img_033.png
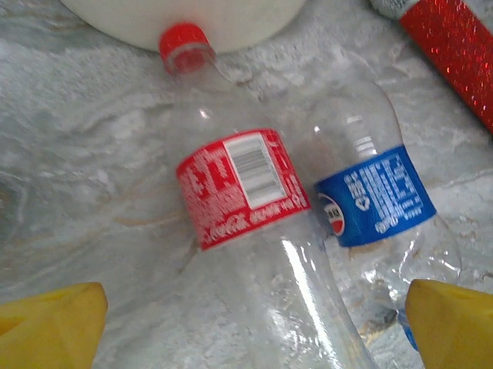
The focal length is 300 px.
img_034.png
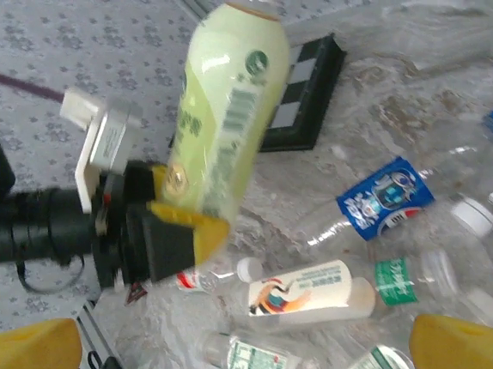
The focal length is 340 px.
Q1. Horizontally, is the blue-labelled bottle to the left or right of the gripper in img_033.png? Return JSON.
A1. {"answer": "right"}

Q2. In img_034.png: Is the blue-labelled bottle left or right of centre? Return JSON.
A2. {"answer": "right"}

